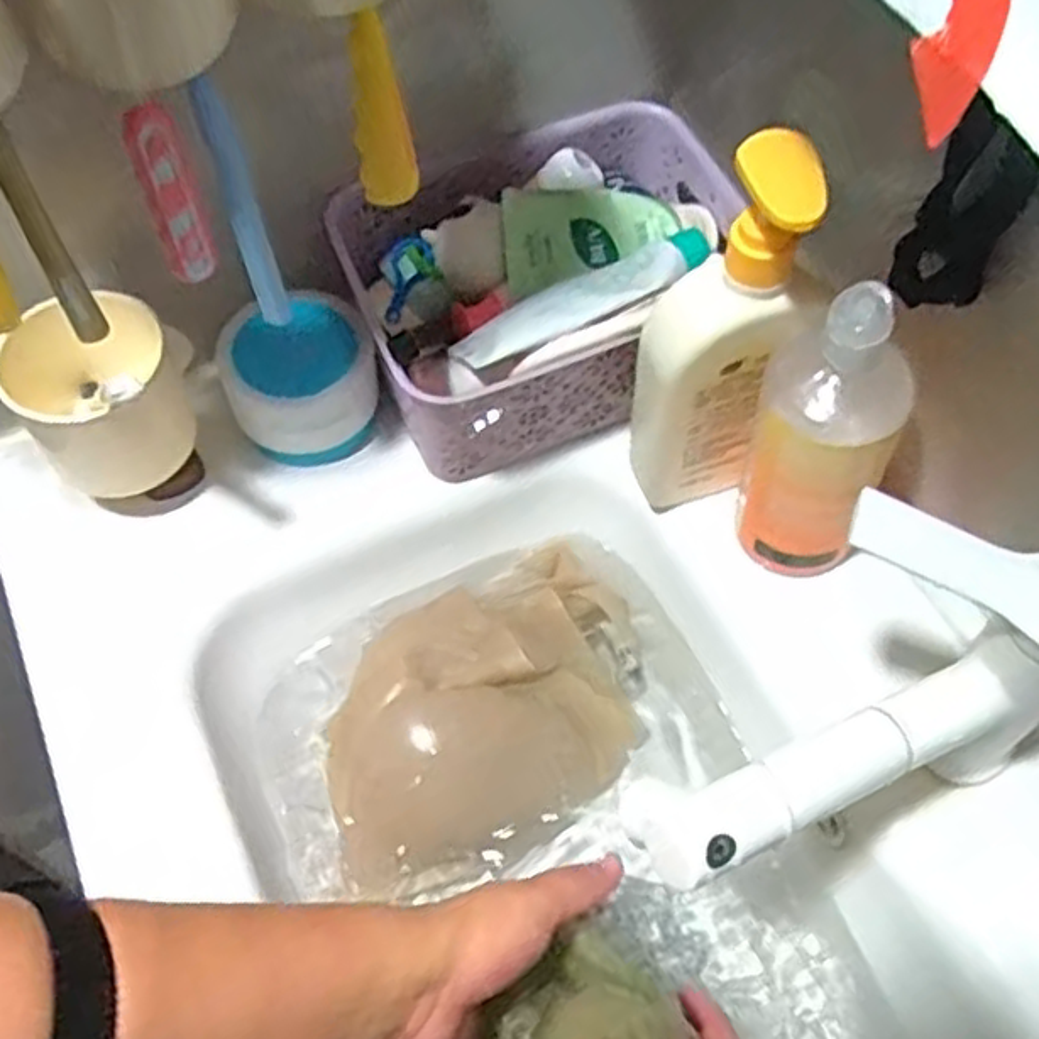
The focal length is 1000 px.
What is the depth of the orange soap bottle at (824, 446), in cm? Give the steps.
Edges: (883, 285), (765, 568)
Real span ≈ 15.4 cm
Span in pixels = √((883 − 765)² + (568 − 285)²) = 307 px
Distance from the camera = focal length × real span ÷ span in pixels = 1000 × 15.4 ÷ 307 = 50.2 cm
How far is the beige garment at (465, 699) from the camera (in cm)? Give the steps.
Edges: (326, 763), (627, 624)
Real span ≈ 19.5 cm
Span in pixels = √((627 − 326)² + (763 − 624)²) = 332 px
Distance from the camera = focal length × real span ÷ span in pixels = 1000 × 19.5 ÷ 332 = 58.7 cm
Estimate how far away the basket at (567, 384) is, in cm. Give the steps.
Edges: (374, 344), (744, 202)
Real span ≈ 24.2 cm
Span in pixels = √((744 − 374)² + (344 − 202)²) = 396 px
Distance from the camera = focal length × real span ÷ span in pixels = 1000 × 24.2 ÷ 396 = 61.1 cm
